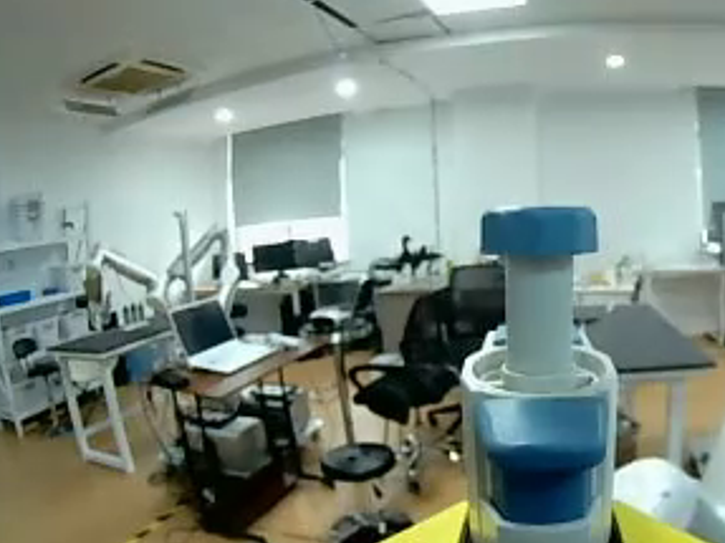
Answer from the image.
(1) distance camera point 190,296
Answer in metres.
Solution: around 3.25 m
(2) Measure the straight-line distance from point 188,36 to point 670,1. Answer in metres.
Solution: around 3.13 m
(3) I want to know how far point 354,314 is from the camera. Answer in metres.
Solution: around 2.69 m
(4) What is the true 3D distance from point 382,519 to point 145,498? Answer in metres.
Solution: around 1.39 m
(5) Compute the depth of point 382,519 in camera coordinates. Answer in metres.
Solution: around 2.13 m
(6) whats closer to the camera point 400,327 or point 145,498
Solution: point 145,498
(7) How far is point 188,36 from me, looking through this camera? Answer in metres.
Solution: around 3.29 m
(8) Give me the depth of point 670,1. Answer in metres.
Solution: around 2.66 m
